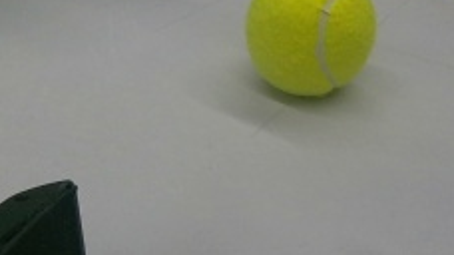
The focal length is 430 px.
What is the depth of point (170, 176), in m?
0.19
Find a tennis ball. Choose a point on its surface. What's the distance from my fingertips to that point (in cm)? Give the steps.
Where the fingertips would meet: at (292, 216), depth: about 11.2 cm
Tennis ball: at (313, 12), depth: about 19.2 cm
Forward = object depth - fingertip depth = 19.2 - 11.2 = 8.0 cm
Right of the fingertips: about 1.6 cm
Down from the fingertips: about -8.5 cm
Straight-line distance = sqrt(forward^2 + right^2 + down^2) = sqrt(8.0^2 + 1.6^2 + (-8.5)^2) = 11.8 cm
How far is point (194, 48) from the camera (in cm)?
27.5
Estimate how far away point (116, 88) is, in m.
0.24
